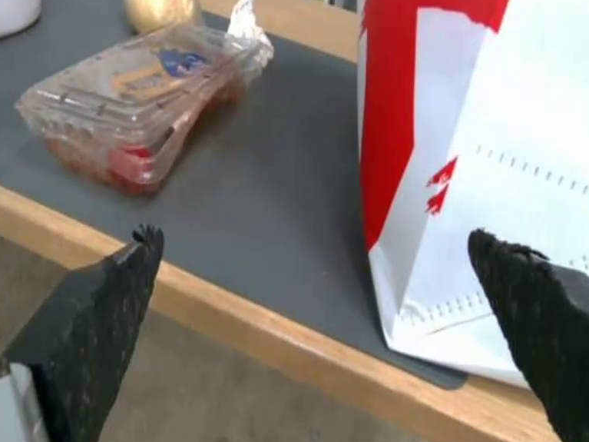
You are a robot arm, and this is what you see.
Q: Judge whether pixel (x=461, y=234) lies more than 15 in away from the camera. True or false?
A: False
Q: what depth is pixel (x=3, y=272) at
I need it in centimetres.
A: Around 107 cm
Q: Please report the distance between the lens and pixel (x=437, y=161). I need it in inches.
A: Around 7 in
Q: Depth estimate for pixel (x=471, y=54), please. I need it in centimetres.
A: Around 16 cm
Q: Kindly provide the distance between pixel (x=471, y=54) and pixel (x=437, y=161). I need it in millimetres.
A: Around 38 mm
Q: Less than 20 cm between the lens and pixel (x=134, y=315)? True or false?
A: True
